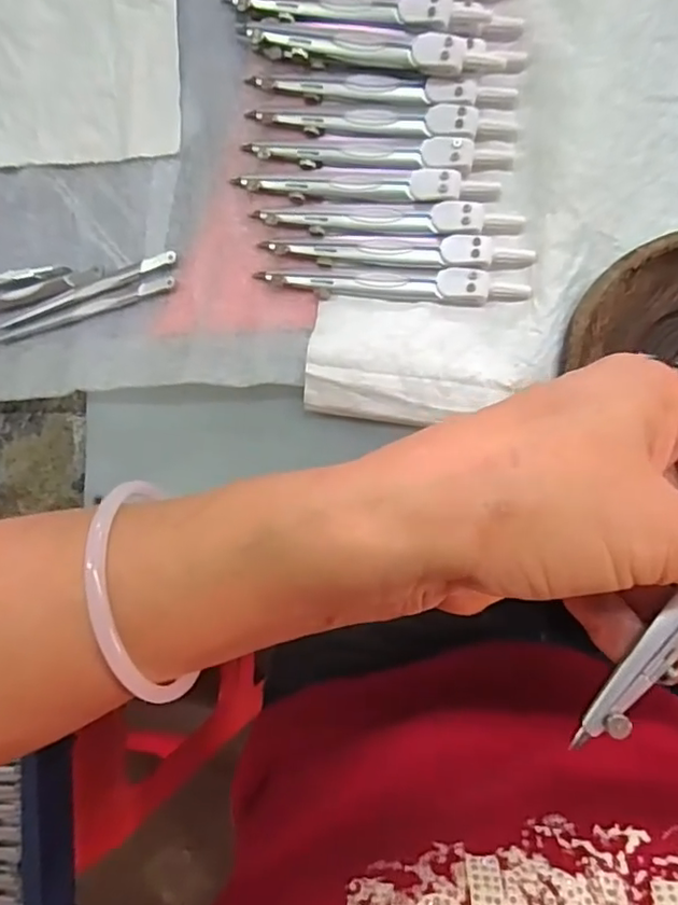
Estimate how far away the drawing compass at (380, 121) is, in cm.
30.5
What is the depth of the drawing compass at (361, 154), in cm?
30.5
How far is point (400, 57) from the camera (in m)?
0.291
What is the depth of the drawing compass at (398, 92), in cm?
30.4
